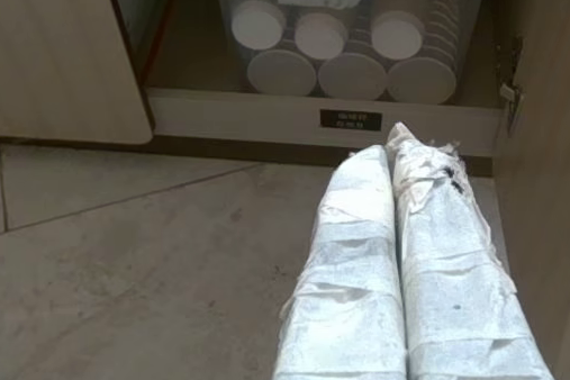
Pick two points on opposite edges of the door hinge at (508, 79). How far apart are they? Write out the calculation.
Actual size: about 9.9 cm
Opposite edges: (508, 42), (510, 134)
Size in pixels = sqrt((510 - 508)^2 + (134 - 42)^2) = 92 px
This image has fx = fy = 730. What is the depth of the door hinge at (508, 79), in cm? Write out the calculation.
Distance from the camera = focal length * actual size / size in pixels = 730 * 9.9 / 92 = 78.6 cm
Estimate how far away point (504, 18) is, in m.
0.809
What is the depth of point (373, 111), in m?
0.826
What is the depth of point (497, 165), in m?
0.830
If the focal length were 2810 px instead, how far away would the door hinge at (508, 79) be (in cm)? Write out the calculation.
Distance from the camera = focal length * actual size / size in pixels = 2810 * 9.9 / 92 = 302.4 cm
